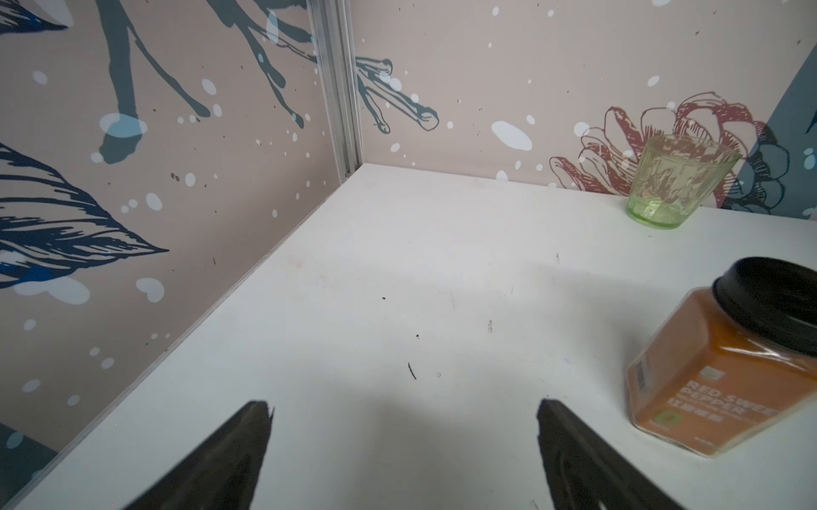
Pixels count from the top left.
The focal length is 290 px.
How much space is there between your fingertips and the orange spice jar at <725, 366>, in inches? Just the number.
6

